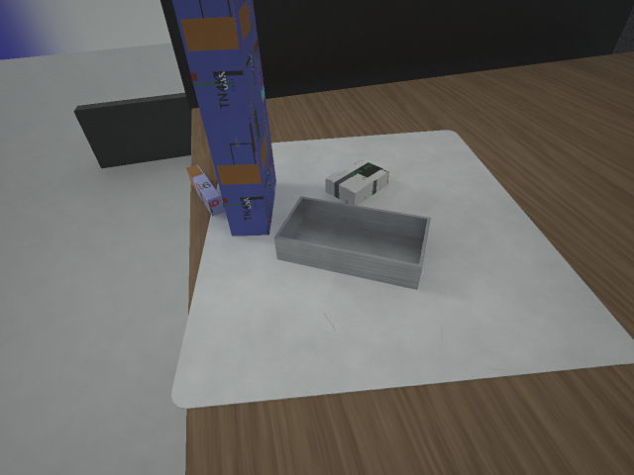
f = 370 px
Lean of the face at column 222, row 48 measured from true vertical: 0 deg
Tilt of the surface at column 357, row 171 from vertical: 90 deg
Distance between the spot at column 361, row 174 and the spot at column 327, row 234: 9.8 centimeters
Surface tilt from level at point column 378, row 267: 90 deg
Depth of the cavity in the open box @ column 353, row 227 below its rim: 2.6 centimeters
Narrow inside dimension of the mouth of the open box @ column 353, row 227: 6.5 centimeters
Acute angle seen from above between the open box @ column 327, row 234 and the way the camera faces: 69 deg
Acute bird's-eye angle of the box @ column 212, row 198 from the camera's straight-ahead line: 29 deg
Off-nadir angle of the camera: 49 deg
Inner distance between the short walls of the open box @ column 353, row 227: 13.0 centimeters
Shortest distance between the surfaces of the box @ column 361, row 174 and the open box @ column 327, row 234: 3.4 centimeters
